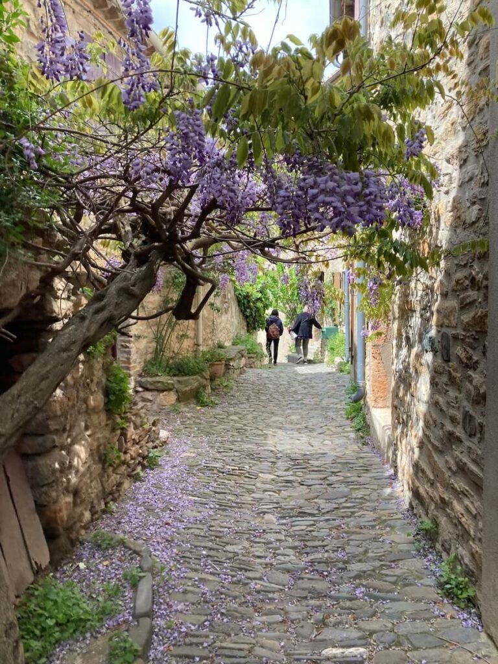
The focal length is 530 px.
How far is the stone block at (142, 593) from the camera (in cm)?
262.1
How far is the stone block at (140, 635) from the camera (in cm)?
235.9
